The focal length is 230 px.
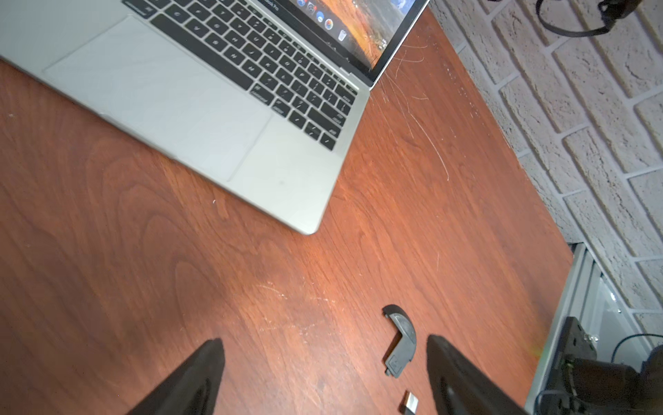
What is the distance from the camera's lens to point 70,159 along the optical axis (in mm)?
158

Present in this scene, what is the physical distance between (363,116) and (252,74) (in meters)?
0.140

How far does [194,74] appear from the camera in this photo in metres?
0.205

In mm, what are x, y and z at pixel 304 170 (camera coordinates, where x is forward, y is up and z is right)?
(230, 38, -22)

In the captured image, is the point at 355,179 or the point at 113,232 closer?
the point at 113,232

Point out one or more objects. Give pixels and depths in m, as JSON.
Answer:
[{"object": "wireless mouse receiver", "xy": [411, 402], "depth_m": 0.222}]

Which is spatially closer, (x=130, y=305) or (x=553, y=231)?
(x=130, y=305)

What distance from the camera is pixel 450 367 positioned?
0.077 meters

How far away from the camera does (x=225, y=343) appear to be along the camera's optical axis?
169mm

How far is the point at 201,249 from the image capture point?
17.8cm

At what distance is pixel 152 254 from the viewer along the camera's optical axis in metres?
0.163

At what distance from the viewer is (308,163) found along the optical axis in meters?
0.233

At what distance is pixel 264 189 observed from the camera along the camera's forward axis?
206 millimetres

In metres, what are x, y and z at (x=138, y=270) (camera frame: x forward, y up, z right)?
(0.157, -0.037, -0.128)

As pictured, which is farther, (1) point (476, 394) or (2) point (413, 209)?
(2) point (413, 209)

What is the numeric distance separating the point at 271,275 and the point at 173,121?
0.141 m

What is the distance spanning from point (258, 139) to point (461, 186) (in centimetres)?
30.7

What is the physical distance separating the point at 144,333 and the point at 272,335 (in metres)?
0.084
